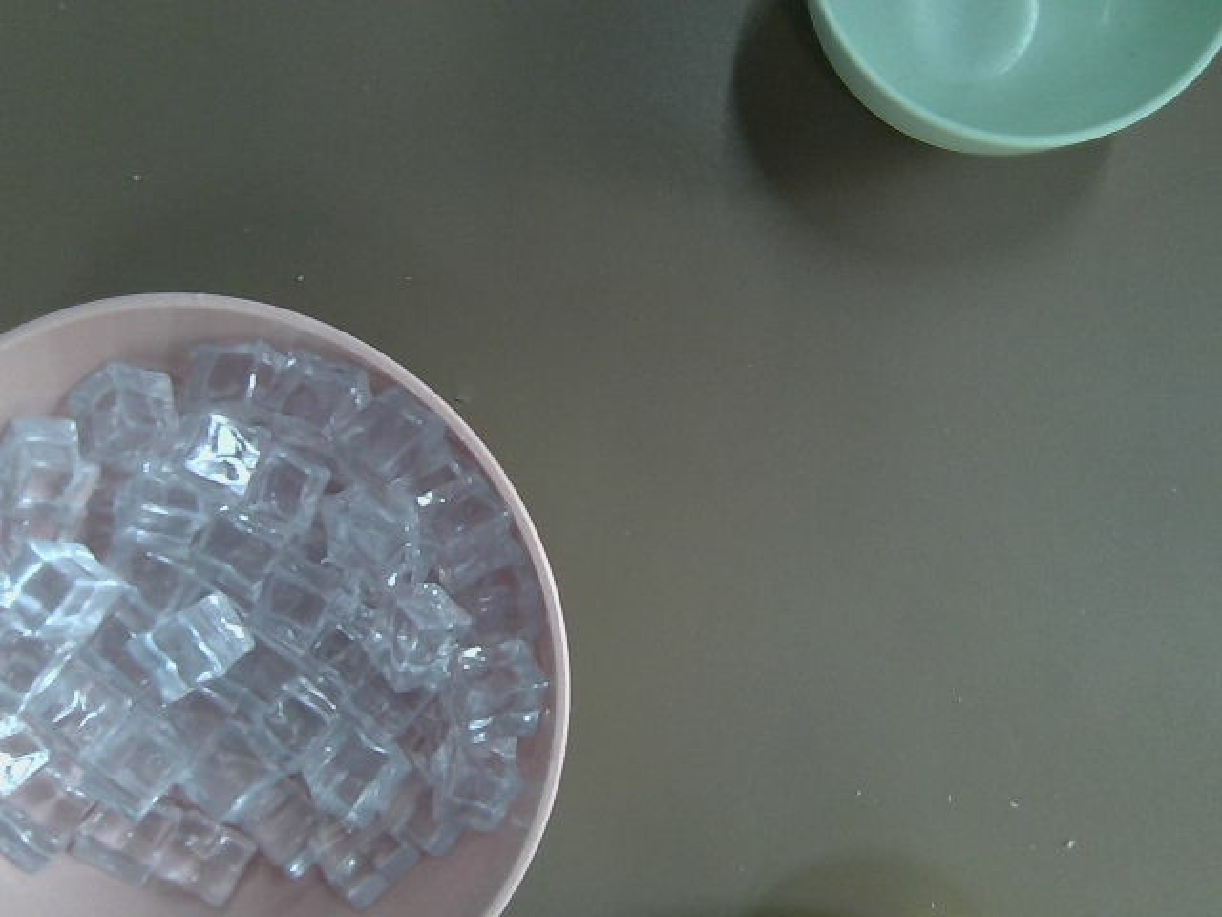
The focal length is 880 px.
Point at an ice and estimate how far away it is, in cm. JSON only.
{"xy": [121, 409], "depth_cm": 25.5}
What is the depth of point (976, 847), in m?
0.321
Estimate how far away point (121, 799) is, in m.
0.268
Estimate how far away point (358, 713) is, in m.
0.271
